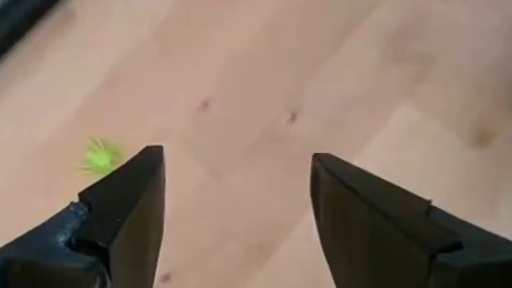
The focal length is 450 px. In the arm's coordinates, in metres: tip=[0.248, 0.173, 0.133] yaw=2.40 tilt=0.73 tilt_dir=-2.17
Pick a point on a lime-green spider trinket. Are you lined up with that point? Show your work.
Lime-green spider trinket: pixel (103, 156)
Where the gripper would land if lowered straight down: (248, 226)
Error right in the image ~ -0.085 m
Error up in the image ~ 0.042 m
Image right, in the arm's axes = (cos(yaw), sin(yaw)) = (cos(2.40), sin(2.40)) = (-0.737, 0.675)
Image up, in the arm's axes = (-sin(yaw), cos(yaw)) = (-0.675, -0.737)
Move = error right * image right + error up * image up = -0.085 * (-0.737, 0.675) + 0.042 * (-0.675, -0.737) = (0.034, -0.088) m
New position = tip + move = (0.248, 0.173) + (0.034, -0.088) = (0.282, 0.085) m
Distance to move = sqrt(0.034**2 + (-0.088)**2) = 0.094 m
Lined up (within 0.02 m)? 0.094 >= 0.02, so no
